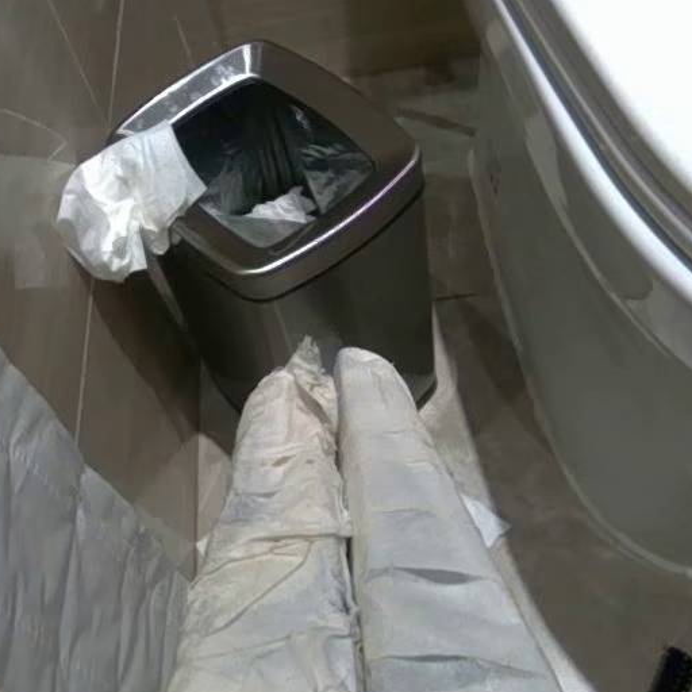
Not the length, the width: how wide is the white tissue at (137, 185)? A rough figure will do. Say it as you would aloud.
ten centimetres

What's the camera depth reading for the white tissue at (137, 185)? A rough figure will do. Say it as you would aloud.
sixty-four centimetres

